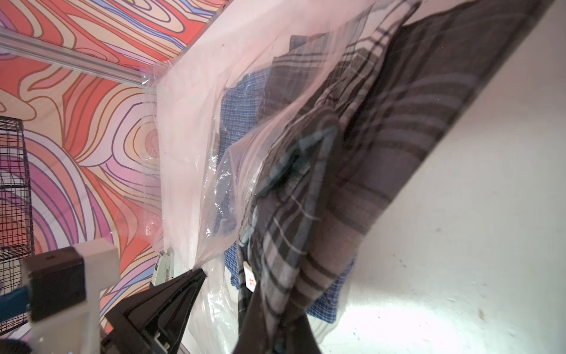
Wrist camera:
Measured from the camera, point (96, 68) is 555 millimeters away.
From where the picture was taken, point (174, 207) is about 551 millimeters away.
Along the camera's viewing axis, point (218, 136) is 377 millimeters out.
